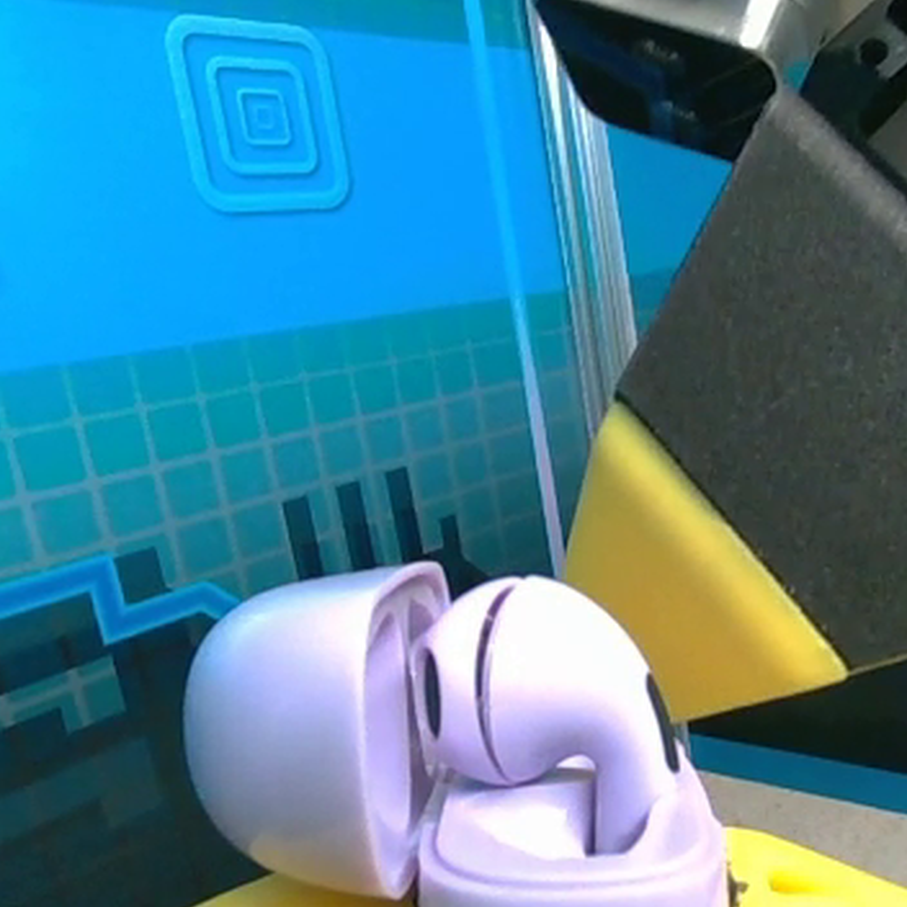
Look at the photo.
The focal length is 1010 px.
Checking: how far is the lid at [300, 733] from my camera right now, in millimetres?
61 millimetres
